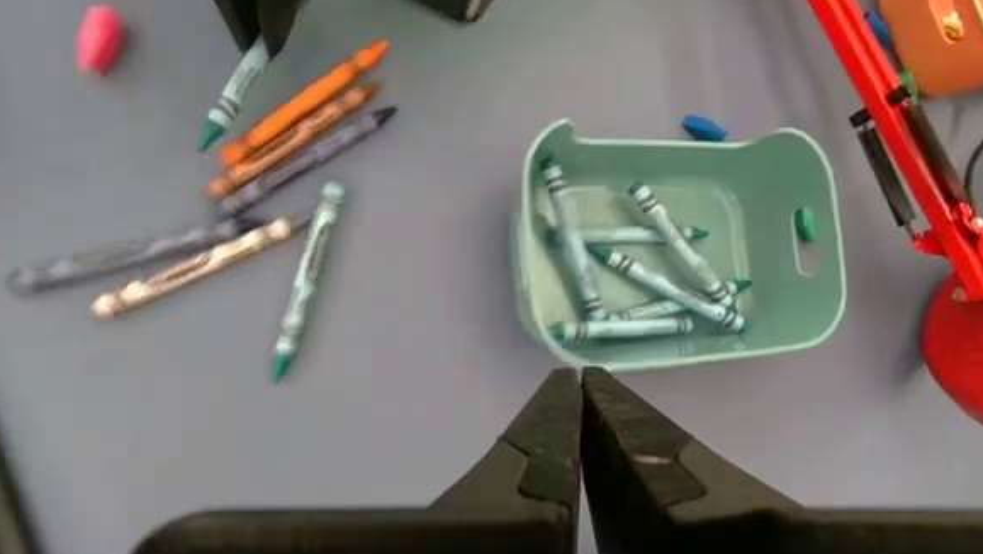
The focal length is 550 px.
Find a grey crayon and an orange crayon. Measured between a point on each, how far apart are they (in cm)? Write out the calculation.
Grey crayon: at (352, 133), depth ≈ 25.4 cm
Orange crayon: at (362, 62), depth ≈ 25.6 cm
Difference in the image plane ≈ 3.4 cm
Depth difference = 25.6 - 25.4 = 0.2 cm
Total distance = √(difference in the image plane² + depth difference²) = √(3.4² + 0.2²) = 3.4 cm
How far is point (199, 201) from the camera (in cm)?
23.6
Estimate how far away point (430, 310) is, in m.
0.261
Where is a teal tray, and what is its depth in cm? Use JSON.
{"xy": [732, 189], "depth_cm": 30.5}
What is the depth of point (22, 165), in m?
0.219
